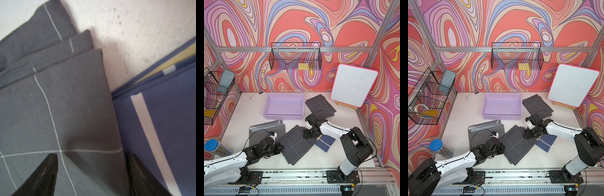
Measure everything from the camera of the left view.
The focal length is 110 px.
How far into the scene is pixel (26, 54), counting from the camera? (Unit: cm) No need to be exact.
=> 11 centimetres or so.
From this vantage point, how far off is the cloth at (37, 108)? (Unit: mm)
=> Approximately 106 millimetres.
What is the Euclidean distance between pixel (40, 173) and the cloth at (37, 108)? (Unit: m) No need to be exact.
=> It's about 0.06 metres.
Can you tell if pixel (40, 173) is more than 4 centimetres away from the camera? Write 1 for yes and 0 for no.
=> 1
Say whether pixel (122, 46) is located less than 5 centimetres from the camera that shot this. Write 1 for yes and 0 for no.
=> 0
